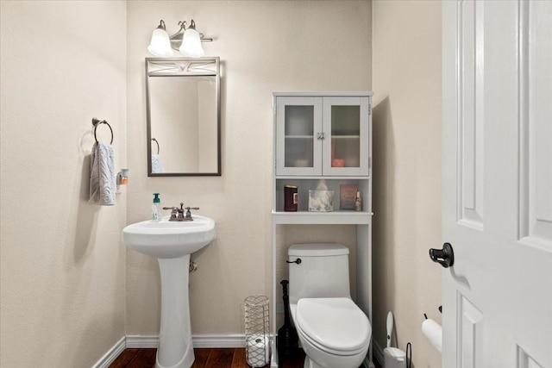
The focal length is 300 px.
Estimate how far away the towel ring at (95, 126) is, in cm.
181.2
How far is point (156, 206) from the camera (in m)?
2.023
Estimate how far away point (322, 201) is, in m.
1.998
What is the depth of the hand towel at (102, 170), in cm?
172.8
